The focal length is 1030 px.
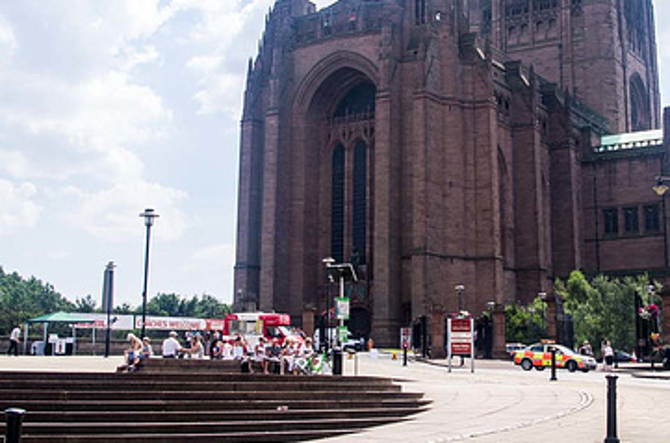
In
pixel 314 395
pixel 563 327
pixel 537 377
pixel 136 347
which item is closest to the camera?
pixel 314 395

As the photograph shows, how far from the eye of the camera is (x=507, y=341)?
61.6m

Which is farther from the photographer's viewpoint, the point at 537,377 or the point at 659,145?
the point at 659,145

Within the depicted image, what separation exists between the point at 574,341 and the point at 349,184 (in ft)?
64.0

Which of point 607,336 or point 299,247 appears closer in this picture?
point 607,336

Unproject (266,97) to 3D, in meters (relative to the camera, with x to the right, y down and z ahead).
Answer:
(-4.77, -8.69, 72.35)

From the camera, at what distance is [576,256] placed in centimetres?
7500

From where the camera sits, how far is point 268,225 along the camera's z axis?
225ft

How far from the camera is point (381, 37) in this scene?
218 feet

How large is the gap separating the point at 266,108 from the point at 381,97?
10001 mm

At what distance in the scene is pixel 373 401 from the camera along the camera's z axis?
19.3 metres

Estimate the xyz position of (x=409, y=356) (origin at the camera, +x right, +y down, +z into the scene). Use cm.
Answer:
(390, 706, 5425)

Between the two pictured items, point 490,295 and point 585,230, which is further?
point 585,230

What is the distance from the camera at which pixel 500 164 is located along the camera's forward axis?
70.7 m

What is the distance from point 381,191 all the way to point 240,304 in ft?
41.7

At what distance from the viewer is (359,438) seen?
1588cm

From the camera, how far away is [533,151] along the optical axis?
7168 centimetres

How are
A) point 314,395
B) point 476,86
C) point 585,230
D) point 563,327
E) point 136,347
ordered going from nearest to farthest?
point 314,395
point 136,347
point 563,327
point 476,86
point 585,230

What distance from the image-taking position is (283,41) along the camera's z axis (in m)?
71.5

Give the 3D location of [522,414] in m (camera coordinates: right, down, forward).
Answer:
(3.39, 3.49, 18.64)

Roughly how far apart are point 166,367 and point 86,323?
110 ft

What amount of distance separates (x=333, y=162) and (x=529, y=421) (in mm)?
54937

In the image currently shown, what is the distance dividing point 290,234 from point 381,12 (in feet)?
52.6
